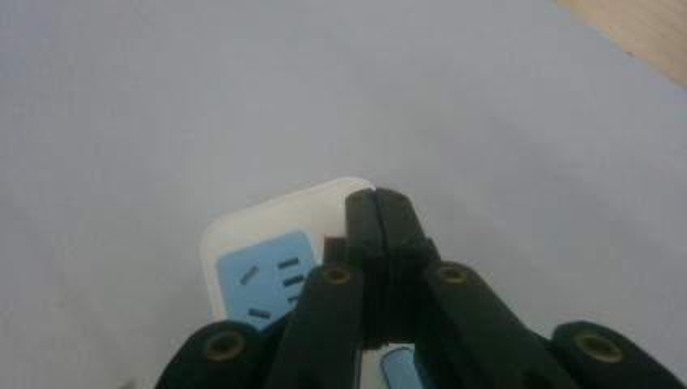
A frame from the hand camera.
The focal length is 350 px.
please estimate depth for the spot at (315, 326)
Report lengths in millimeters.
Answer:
58 mm.
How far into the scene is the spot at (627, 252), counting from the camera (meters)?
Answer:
0.161 m.
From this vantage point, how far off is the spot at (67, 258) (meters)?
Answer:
0.158 m.
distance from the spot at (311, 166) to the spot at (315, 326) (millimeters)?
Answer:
122 mm.
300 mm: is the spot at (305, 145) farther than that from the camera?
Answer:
No.
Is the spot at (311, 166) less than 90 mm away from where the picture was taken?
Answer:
No.
